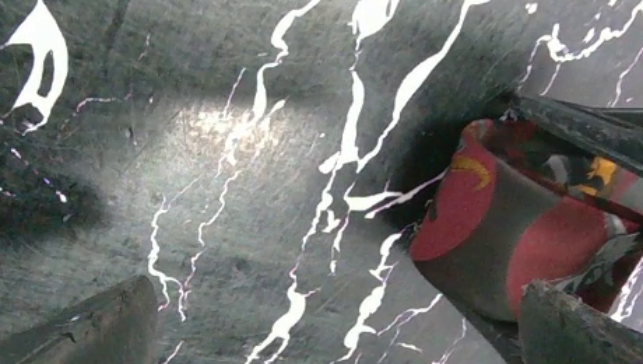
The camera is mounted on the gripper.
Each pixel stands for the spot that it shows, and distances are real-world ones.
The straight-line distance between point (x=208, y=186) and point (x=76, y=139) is 0.038 m.
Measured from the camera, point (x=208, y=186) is 0.175 m away.
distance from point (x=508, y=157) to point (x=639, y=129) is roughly 0.040 m
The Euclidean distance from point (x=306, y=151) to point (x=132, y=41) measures 0.060 m.
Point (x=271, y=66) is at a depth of 0.166 m.
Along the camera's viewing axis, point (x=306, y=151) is 0.184 m out.
